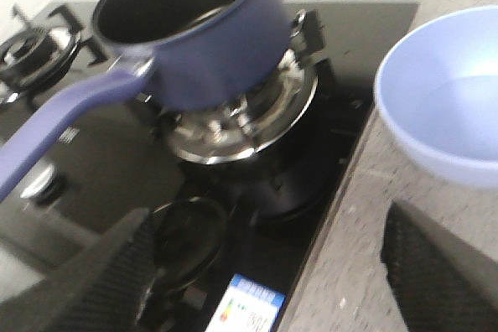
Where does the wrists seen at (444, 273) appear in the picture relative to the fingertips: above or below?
In the picture, the wrists seen at (444, 273) is below the fingertips.
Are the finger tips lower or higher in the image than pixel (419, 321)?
The finger tips are higher in the image.
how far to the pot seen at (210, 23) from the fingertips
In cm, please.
Around 20.7 cm to the pot seen at (210, 23).
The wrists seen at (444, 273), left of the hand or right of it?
It's right for the wrists seen at (444, 273).
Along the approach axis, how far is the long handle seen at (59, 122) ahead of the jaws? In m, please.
Something like 0.153 m.
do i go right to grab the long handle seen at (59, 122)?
Nope.
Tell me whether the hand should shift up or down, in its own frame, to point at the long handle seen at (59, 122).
Shift down.
